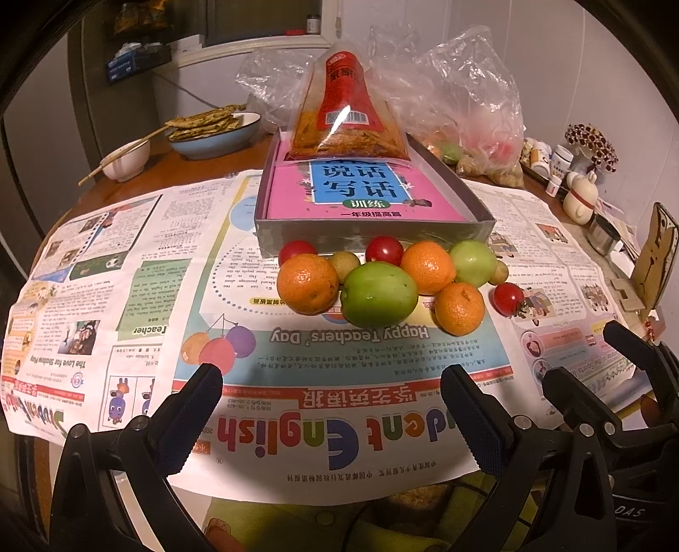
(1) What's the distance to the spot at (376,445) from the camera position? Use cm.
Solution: That's 13.0 centimeters.
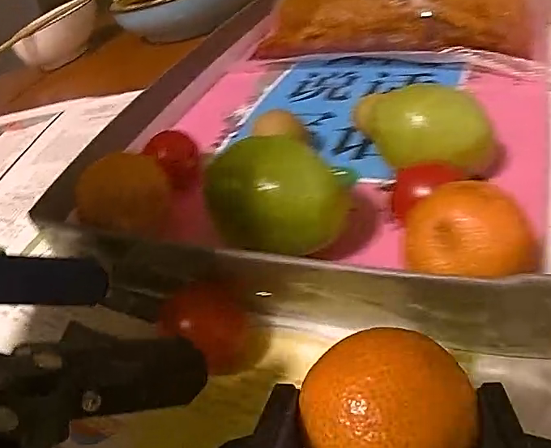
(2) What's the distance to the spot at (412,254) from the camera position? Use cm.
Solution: That's 13.9 centimeters.
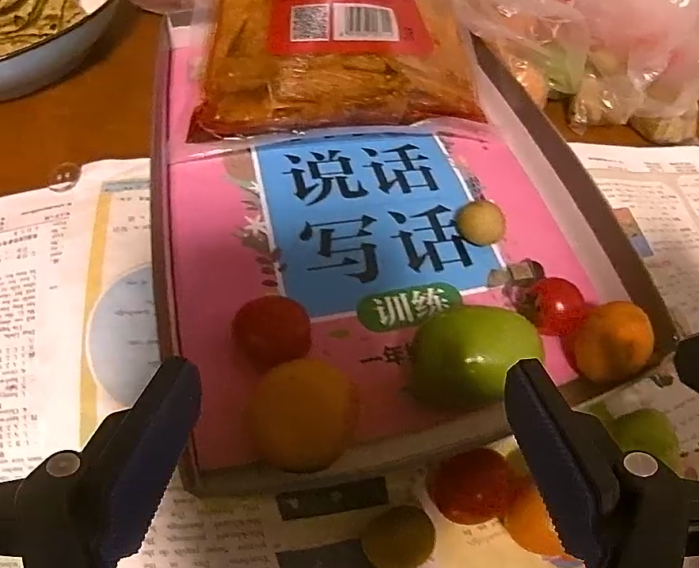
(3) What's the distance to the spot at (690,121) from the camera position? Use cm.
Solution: That's 33.8 centimeters.
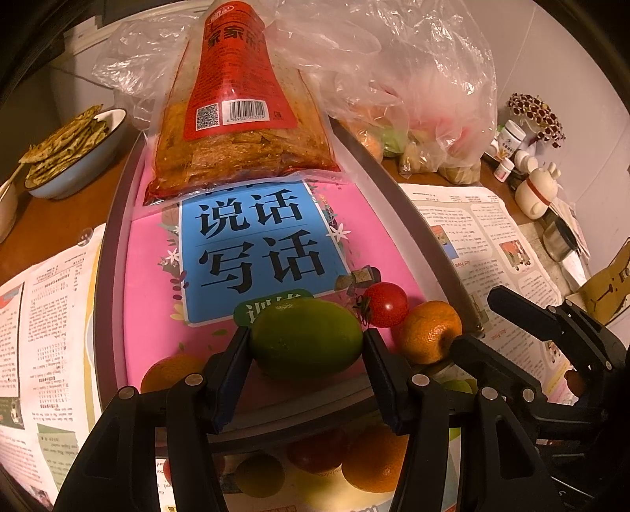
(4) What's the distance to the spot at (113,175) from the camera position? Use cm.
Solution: That's 20.8 centimeters.
